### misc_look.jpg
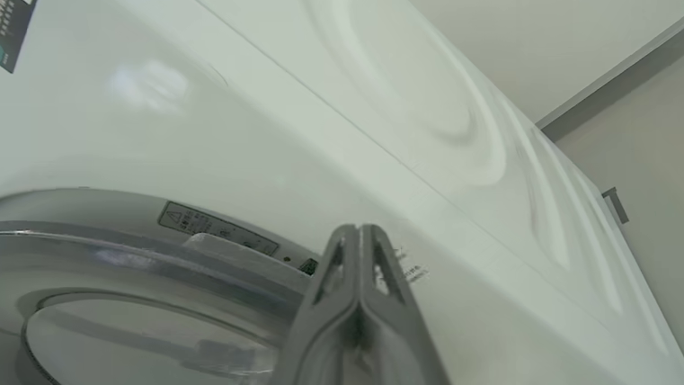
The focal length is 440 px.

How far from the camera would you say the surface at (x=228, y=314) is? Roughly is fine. about 250 millimeters
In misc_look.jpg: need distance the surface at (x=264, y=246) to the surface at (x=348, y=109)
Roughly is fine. about 100 millimeters
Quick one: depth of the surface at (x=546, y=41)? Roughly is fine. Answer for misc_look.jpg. about 801 millimeters
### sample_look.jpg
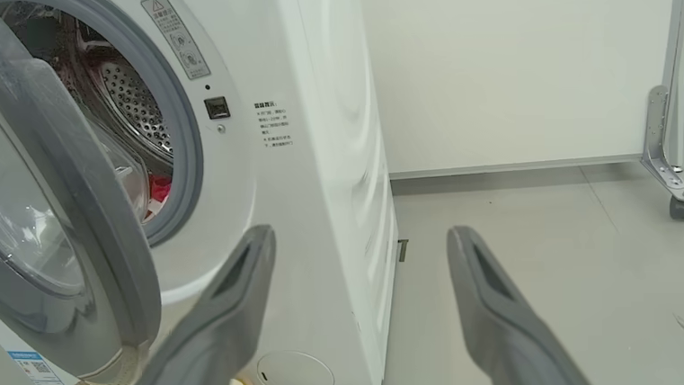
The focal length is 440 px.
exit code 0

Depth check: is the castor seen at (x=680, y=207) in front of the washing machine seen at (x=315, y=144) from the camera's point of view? no
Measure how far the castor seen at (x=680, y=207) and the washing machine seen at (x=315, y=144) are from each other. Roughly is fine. about 857 millimeters
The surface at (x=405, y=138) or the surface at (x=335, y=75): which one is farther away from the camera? the surface at (x=405, y=138)
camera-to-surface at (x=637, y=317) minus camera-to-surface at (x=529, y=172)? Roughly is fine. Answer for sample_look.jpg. about -506 millimeters
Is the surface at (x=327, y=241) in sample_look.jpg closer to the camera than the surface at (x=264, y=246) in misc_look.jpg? no
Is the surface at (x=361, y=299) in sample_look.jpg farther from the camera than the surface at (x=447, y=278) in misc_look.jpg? yes
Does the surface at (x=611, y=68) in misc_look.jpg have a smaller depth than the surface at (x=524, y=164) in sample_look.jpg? yes
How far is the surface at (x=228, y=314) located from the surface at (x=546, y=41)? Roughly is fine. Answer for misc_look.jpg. about 769 millimeters
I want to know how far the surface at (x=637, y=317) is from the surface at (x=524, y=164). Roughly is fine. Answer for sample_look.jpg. about 463 millimeters
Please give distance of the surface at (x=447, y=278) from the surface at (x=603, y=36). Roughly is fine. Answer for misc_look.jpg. about 708 millimeters
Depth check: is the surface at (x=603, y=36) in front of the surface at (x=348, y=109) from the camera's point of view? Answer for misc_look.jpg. no
